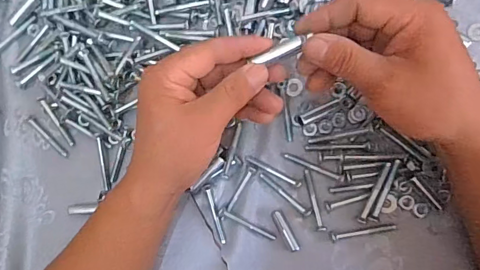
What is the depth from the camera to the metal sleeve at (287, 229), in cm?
35.6
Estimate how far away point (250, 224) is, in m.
0.355
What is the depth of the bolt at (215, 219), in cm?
36.6
